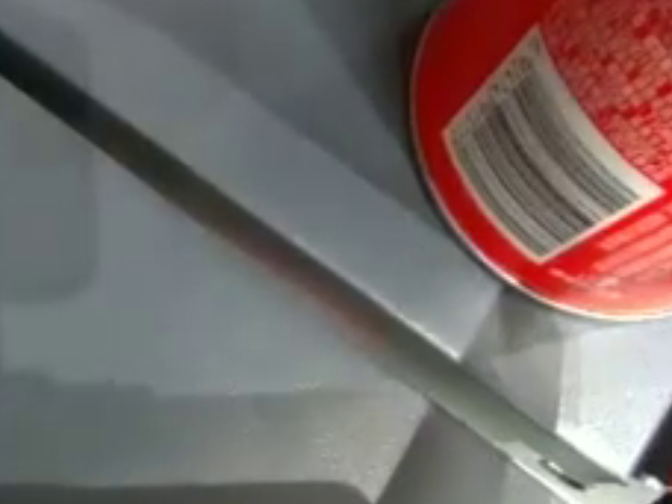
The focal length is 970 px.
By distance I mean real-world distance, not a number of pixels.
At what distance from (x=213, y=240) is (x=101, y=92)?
0.030 metres

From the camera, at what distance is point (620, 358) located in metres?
0.161

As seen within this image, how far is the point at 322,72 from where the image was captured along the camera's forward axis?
16.5cm

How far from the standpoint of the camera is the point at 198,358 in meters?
0.148

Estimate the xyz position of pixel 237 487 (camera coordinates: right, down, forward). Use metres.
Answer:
(-0.015, 0.036, 0.143)

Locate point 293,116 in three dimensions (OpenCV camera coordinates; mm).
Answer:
(-7, -22, 161)

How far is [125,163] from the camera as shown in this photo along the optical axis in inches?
6.07

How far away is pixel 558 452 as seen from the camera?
15.5 cm

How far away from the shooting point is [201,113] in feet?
0.520

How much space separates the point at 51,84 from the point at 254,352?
2.13 inches

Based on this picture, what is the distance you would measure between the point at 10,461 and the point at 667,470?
0.103 metres

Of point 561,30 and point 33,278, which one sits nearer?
point 561,30

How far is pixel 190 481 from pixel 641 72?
0.272 feet

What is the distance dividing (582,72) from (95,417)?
8.2cm

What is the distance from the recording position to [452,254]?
160 mm

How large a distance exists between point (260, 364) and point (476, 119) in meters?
0.048

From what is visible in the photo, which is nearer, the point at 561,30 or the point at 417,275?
the point at 561,30

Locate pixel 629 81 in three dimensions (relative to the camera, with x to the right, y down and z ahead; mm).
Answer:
(32, -19, 114)

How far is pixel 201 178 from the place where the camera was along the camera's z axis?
156mm

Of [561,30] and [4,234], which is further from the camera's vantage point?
[4,234]

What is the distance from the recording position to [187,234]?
153mm
